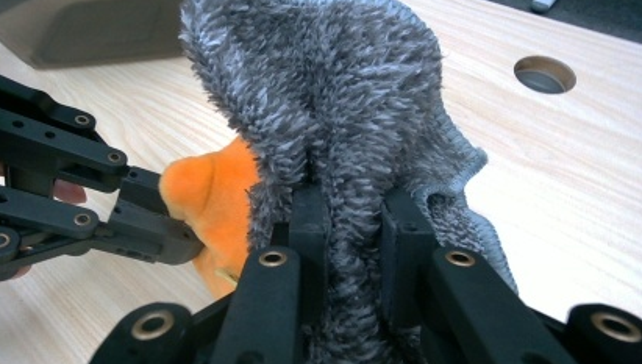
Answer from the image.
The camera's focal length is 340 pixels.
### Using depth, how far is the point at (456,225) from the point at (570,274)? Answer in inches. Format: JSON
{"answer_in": 6.4}

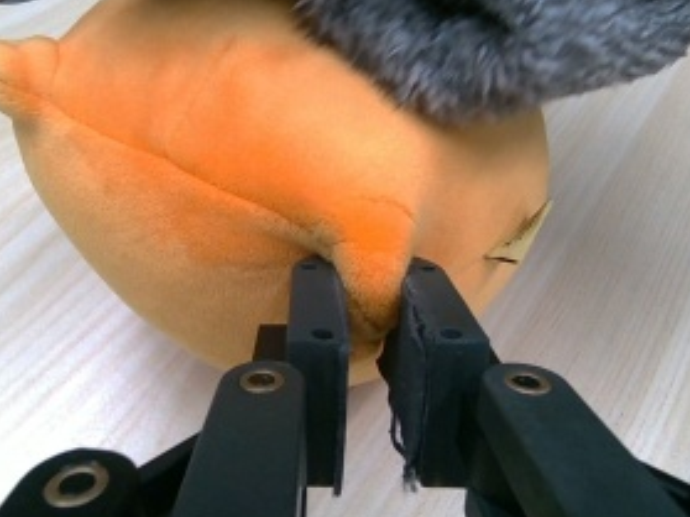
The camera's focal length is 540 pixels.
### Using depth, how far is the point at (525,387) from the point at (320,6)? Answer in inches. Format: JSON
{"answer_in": 3.3}

